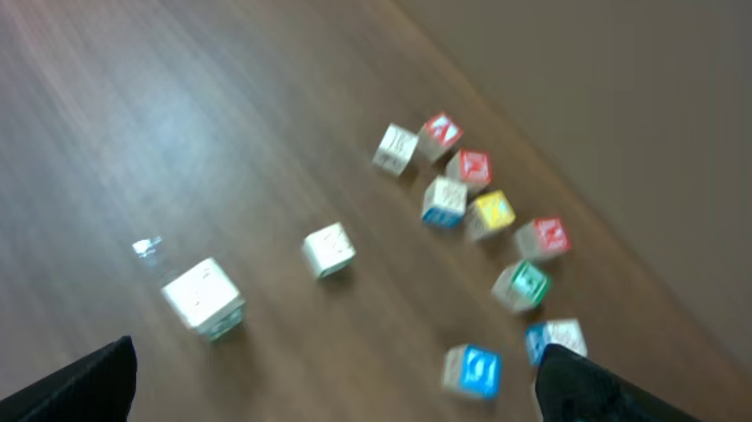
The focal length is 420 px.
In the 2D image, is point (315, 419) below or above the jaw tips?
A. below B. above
A.

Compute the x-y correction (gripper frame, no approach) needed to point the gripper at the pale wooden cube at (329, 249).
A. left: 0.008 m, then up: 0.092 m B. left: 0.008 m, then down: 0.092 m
B.

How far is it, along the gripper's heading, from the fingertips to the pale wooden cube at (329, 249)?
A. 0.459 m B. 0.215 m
B.

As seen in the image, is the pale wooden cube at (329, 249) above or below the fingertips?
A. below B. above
B.

